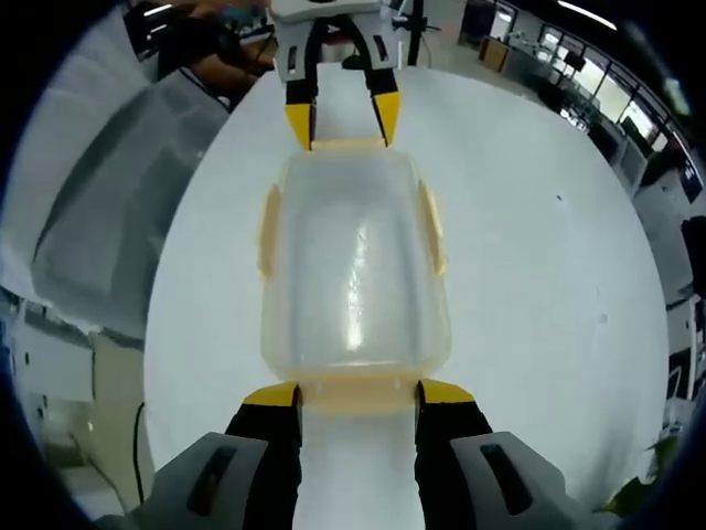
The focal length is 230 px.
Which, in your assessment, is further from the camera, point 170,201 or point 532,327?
point 170,201

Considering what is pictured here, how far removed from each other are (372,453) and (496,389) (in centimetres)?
12.9

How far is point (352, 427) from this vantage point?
6.47 inches

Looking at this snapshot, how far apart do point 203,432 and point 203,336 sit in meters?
0.101

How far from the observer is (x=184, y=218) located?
242 mm

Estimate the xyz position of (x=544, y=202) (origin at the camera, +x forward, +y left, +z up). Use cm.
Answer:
(26.5, -29.2, 10.8)

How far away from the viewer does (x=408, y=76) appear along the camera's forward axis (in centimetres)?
41.6

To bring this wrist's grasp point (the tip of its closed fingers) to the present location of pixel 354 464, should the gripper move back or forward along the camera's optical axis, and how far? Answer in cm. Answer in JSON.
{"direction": "forward", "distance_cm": 2.3}

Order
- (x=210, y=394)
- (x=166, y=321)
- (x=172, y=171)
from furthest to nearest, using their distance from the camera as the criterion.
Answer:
(x=172, y=171) → (x=166, y=321) → (x=210, y=394)

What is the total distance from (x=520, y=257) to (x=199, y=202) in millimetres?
411

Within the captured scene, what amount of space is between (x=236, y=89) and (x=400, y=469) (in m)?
1.092

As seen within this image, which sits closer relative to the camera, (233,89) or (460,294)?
(460,294)

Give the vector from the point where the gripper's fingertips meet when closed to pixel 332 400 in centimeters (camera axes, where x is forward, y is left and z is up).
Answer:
(-1.8, 2.4, -1.2)

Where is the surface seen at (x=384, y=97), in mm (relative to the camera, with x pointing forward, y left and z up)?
(146, -22, 137)

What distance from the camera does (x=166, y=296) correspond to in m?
0.202

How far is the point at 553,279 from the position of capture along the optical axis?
0.215m

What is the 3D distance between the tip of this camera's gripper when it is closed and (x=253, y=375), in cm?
12.1

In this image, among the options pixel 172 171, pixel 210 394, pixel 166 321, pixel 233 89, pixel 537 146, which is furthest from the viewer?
pixel 233 89

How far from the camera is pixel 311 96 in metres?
0.147

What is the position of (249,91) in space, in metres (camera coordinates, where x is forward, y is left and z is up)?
(0.391, 0.256, 0.433)

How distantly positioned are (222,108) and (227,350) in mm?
459

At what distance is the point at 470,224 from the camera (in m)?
0.240

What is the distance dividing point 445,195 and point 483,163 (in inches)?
4.48

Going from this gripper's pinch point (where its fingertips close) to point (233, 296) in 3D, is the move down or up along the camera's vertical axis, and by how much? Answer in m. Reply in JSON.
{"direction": "up", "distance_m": 0.031}

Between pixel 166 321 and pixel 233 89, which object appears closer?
pixel 166 321

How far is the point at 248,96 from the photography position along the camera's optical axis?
0.375m

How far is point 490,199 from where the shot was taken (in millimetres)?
257
